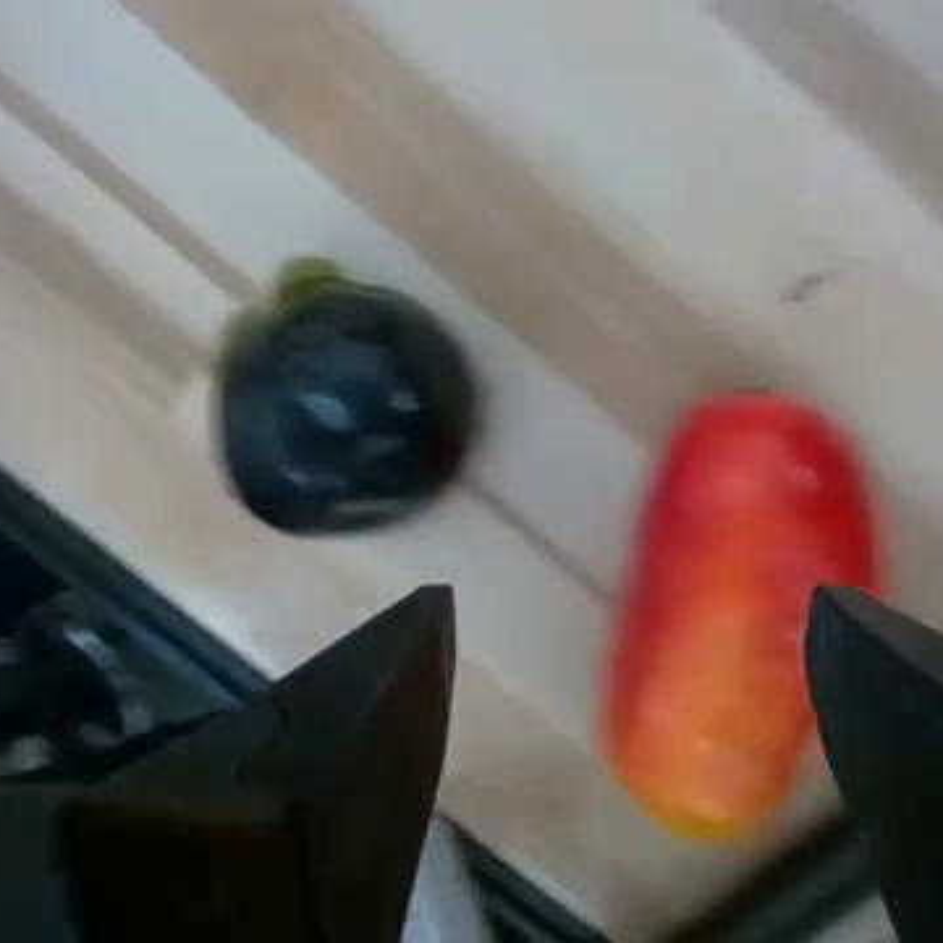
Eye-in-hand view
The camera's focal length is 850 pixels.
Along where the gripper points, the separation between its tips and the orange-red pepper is 7.2 cm.
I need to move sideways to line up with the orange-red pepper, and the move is 3.0 cm right.
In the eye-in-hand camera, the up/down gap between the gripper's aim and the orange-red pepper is 4.8 cm down.
